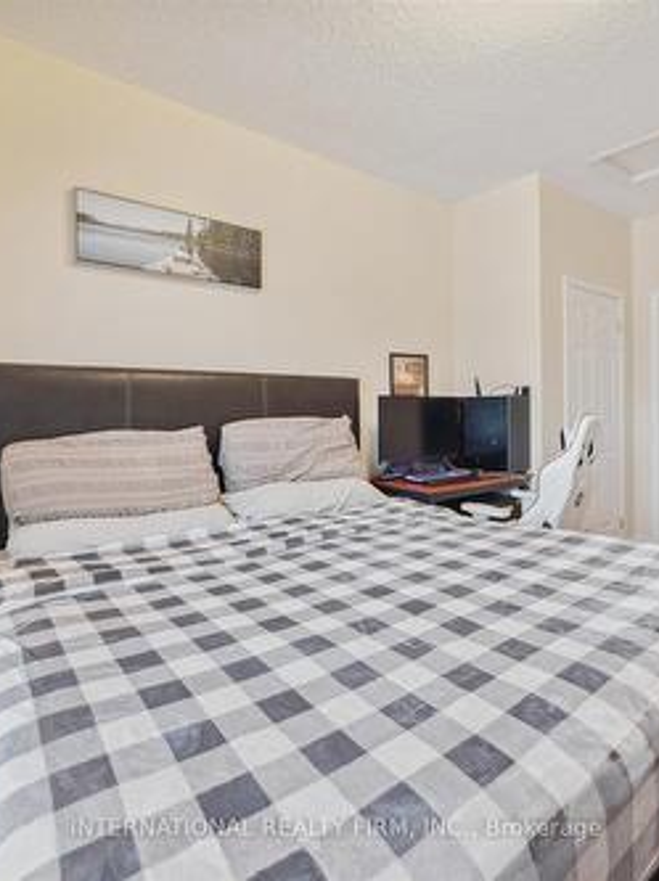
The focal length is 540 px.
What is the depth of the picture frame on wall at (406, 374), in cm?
350.6
